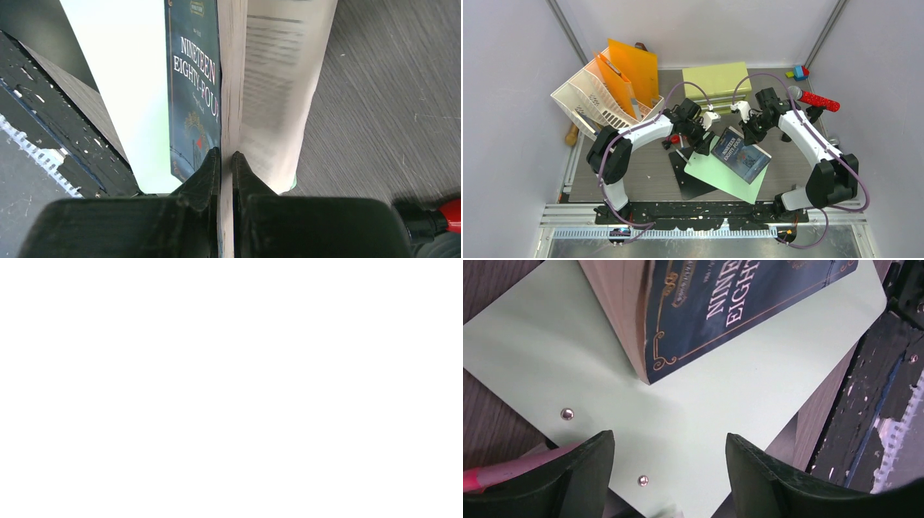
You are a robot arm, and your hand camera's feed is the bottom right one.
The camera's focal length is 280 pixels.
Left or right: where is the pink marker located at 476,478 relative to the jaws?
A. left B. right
A. left
